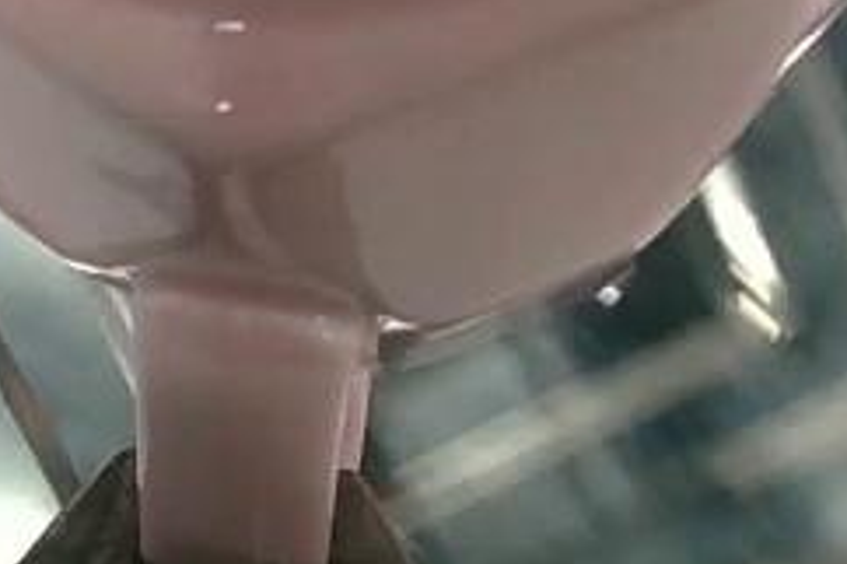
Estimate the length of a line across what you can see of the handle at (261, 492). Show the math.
True size ≈ 1.6 cm
Edge pixels: (141, 492), (334, 492)
Size in the image = 334 - 141 = 193 px
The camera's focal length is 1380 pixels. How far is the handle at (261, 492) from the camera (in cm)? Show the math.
Depth = focal length · true size / size in the image = 1380 · 1.6 / 193 = 11.4 cm
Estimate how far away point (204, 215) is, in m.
0.099
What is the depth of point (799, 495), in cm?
25.4
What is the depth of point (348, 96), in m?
0.091
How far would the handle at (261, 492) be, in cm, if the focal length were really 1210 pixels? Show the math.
Depth = focal length · true size / size in the image = 1210 · 1.6 / 193 = 10.0 cm
